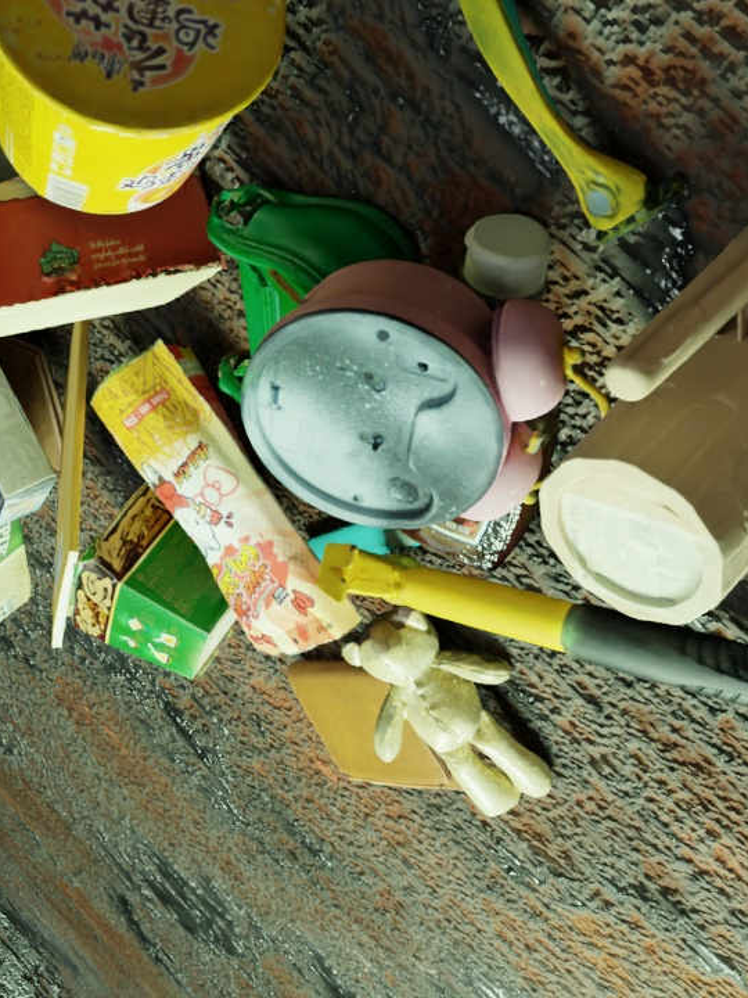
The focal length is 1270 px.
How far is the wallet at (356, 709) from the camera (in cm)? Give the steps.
Edges: (290, 665), (459, 788)
True span: about 14.8 cm
Span in pixels = sqrt((459 - 290)^2 + (788 - 665)^2) = 209 px
Distance = focal length * true span / span in pixels = 1270 * 14.8 / 209 = 89.9 cm
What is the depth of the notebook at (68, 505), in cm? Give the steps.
Edges: (78, 321), (62, 646)
True span: about 22.2 cm
Span in pixels = sqrt((78 - 62)^2 + (646 - 321)^2) = 325 px
Distance = focal length * true span / span in pixels = 1270 * 22.2 / 325 = 86.8 cm
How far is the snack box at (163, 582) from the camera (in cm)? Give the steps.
Edges: (95, 544), (224, 638)
True span: about 11.6 cm
Span in pixels = sqrt((224 - 95)^2 + (638 - 544)^2) = 160 px
Distance = focal length * true span / span in pixels = 1270 * 11.6 / 160 = 92.1 cm
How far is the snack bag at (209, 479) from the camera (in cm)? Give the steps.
Edges: (119, 365), (317, 647)
True span: about 21.6 cm
Span in pixels = sqrt((317 - 119)^2 + (647 - 365)^2) = 345 px
Distance = focal length * true span / span in pixels = 1270 * 21.6 / 345 = 79.5 cm
